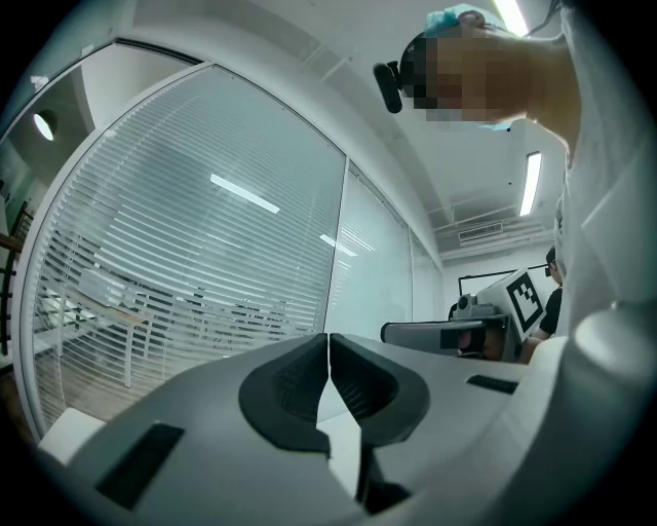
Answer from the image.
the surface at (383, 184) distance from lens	140.3 cm
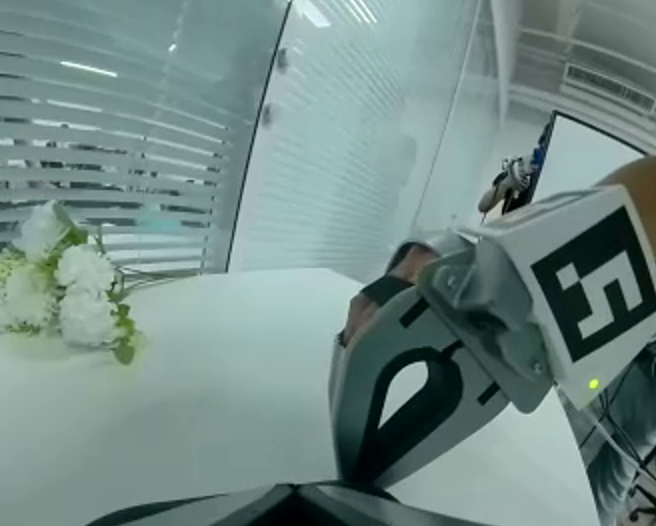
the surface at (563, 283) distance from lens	10.5 cm
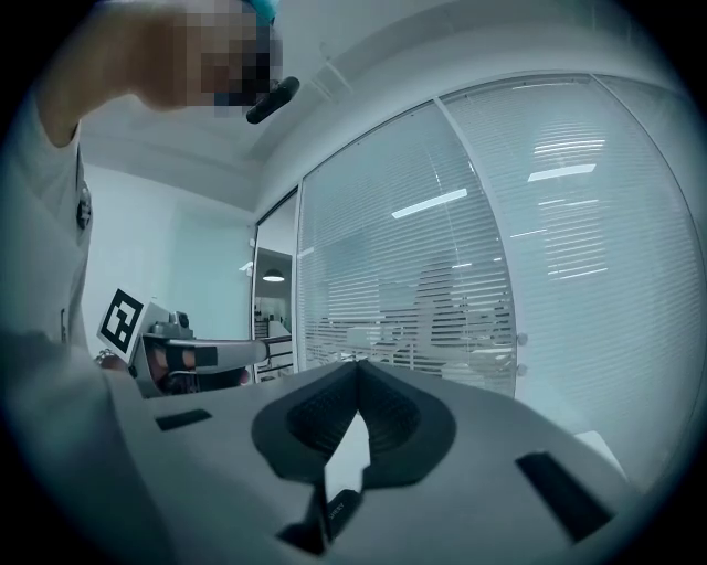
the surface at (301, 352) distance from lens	97.6 cm
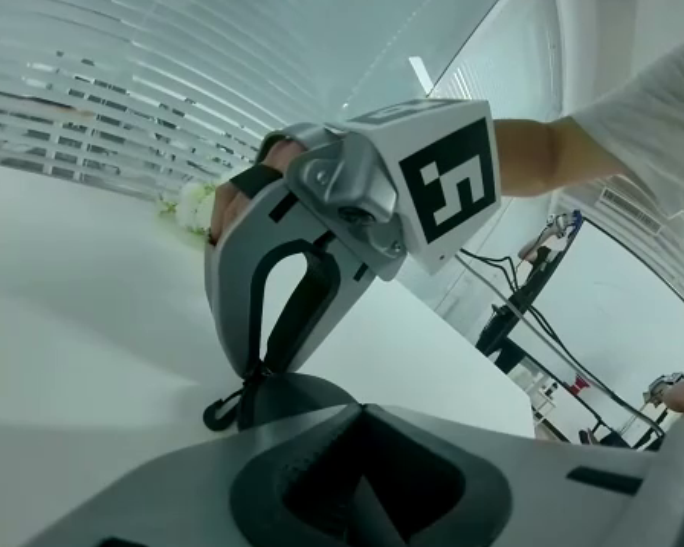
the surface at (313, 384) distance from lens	13.5 cm
